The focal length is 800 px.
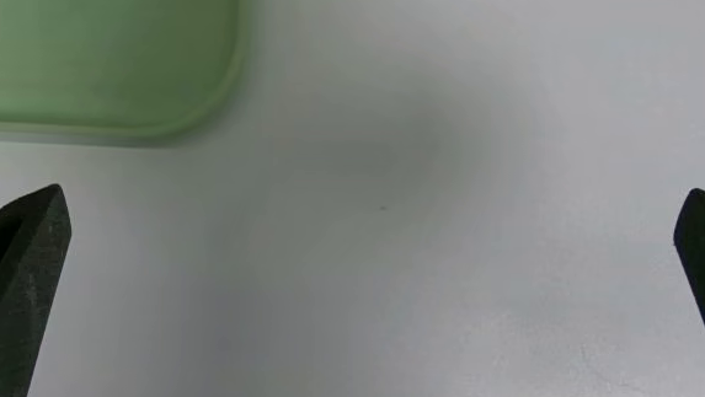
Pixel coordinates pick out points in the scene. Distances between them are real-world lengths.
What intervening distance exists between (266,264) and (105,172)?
6.6cm

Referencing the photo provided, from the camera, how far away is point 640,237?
0.260 metres

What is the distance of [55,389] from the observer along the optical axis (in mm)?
281

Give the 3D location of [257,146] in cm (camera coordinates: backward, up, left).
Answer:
(-27.3, 1.7, 3.3)

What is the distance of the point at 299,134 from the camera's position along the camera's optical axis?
0.892 ft

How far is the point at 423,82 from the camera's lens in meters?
0.268

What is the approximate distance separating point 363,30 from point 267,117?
0.043m

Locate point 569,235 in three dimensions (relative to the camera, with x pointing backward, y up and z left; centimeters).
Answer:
(-26.2, -1.2, -6.9)

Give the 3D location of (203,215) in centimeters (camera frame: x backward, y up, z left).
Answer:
(-27.5, -0.6, 5.2)

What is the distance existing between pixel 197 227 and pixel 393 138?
7.4cm

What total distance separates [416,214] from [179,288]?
86mm

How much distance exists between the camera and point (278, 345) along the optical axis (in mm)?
272

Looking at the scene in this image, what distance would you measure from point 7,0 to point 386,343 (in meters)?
0.180

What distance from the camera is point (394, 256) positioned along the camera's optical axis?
268 millimetres

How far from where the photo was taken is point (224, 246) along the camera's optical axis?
10.80 inches

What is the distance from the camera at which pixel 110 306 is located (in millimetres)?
279

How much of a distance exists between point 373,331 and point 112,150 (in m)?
0.111

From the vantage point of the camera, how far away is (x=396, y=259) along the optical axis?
26.8 centimetres
